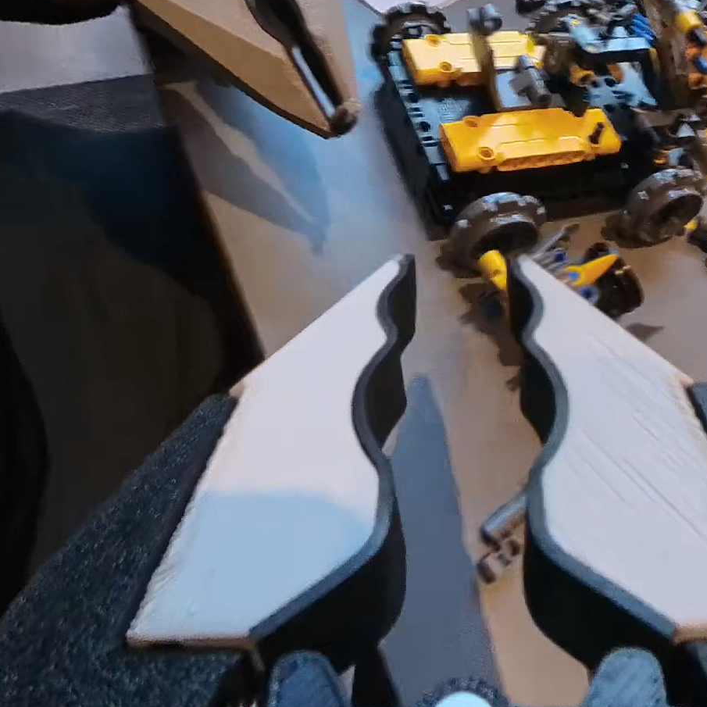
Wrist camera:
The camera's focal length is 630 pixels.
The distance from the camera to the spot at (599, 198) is 27.7 centimeters.
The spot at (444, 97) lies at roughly 25.6 centimeters from the camera.
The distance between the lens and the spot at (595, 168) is 25.8 centimeters.
